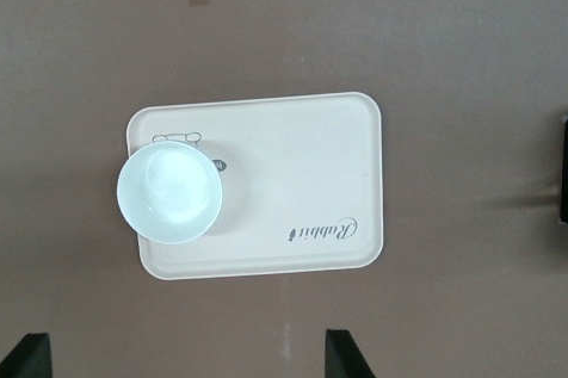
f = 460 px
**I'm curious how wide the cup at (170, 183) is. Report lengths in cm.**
Width-wise, the cup at (170, 183) comes in at 11.8 centimeters.

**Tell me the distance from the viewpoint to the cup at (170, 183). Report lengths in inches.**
The cup at (170, 183) lies at roughly 22.0 inches from the camera.

